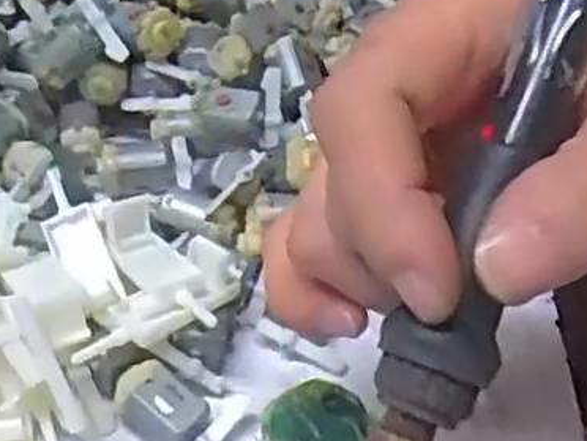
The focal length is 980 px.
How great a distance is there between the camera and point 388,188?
17.6 centimetres

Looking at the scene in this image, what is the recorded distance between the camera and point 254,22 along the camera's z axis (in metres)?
0.399

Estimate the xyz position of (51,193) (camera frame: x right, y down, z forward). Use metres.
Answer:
(-0.083, -0.009, 0.332)

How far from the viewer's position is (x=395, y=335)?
0.609 feet

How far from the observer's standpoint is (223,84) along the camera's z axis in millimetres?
369

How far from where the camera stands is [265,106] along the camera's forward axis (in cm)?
36.4

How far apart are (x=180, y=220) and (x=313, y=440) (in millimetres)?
103

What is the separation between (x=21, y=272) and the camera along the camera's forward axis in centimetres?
30.2

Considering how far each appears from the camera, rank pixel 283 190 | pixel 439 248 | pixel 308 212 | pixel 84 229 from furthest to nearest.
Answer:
pixel 283 190, pixel 84 229, pixel 308 212, pixel 439 248

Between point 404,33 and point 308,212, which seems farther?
point 308,212

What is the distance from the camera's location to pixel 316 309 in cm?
22.6

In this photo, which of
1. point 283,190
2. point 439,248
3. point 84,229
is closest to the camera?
point 439,248

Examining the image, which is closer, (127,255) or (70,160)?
(127,255)

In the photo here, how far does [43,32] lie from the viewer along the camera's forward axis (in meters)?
0.384

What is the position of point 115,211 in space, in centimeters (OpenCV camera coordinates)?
(-5.9, -0.3, 32.1)

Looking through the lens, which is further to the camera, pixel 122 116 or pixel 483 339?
pixel 122 116

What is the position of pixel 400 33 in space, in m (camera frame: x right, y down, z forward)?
(0.020, -0.035, 0.187)

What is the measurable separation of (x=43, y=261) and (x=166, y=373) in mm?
55

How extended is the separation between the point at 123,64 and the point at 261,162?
68mm

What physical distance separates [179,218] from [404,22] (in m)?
0.174

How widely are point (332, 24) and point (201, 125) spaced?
9.2cm

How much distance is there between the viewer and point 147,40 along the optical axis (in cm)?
36.6

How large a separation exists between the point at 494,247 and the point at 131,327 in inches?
5.87
